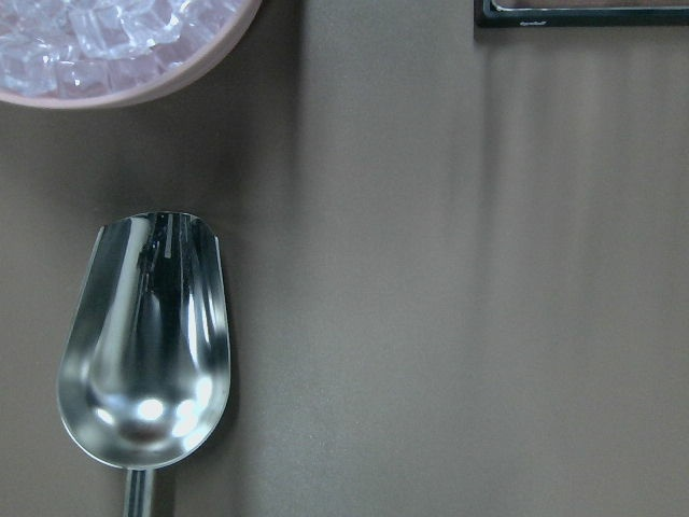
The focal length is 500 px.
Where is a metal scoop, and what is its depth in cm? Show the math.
Position in the image: (144, 372)
Opposite edges: (119, 466), (190, 215)
Size in the image = √((190 − 119)² + (466 − 215)²) = 261 px
True size ≈ 15.4 cm
Distance = focal length × true size ÷ size in the image = 500 × 15.4 ÷ 261 = 29.5 cm
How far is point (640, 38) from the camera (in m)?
0.321
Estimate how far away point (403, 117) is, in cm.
32.0
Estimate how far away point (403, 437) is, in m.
0.337
